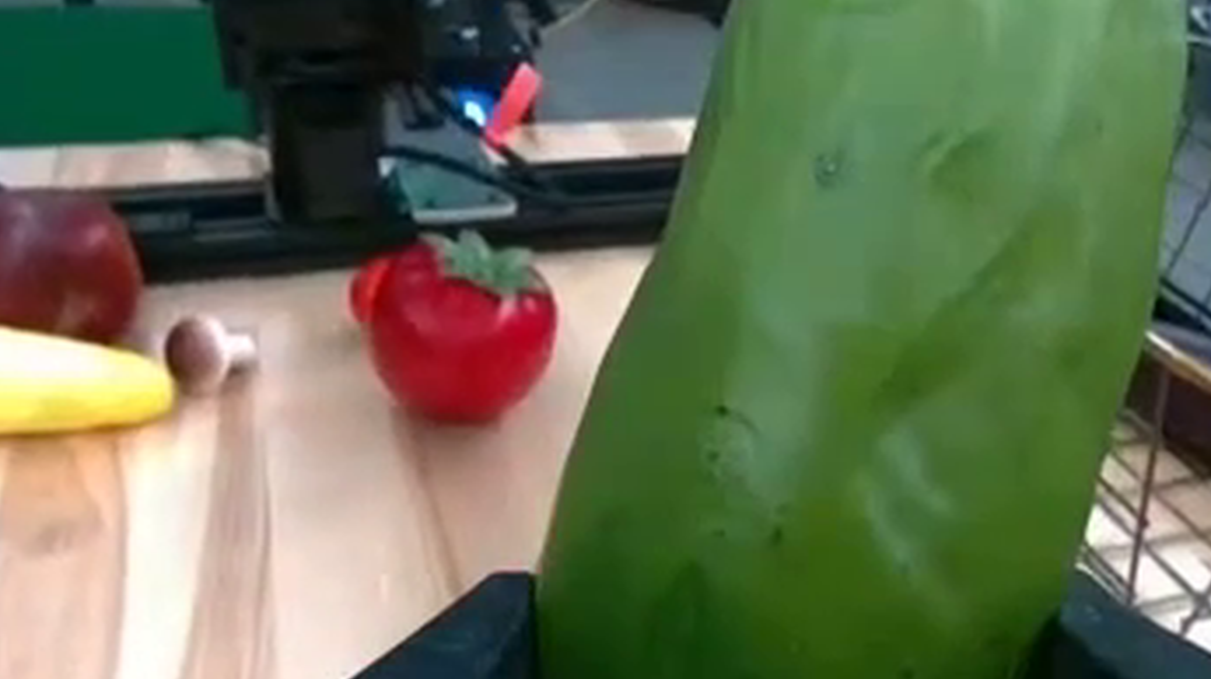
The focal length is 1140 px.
Question: To guide a person at the camera from the red tomato @ 460,306 to the green cucumber @ 841,446, do I say go left or right?
1. left 2. right
Answer: 2.

Question: If the green cucumber @ 841,446 started tipping sideways toward the red tomato @ 460,306, which side of the green cucumber @ 841,446, left or right as the camera sees it, would need a brace?
1. left 2. right
Answer: 1.

Question: If the robot collected items in top-down order as shown in the photo, which of the green cucumber @ 841,446 or the red tomato @ 460,306 would be collected earlier?
1. the red tomato 2. the green cucumber
Answer: 1.

Question: Taking image rows numbered from the bottom, is the row of the red tomato @ 460,306 minus the row of the green cucumber @ 841,446 negative or positive?
1. positive 2. negative
Answer: 1.

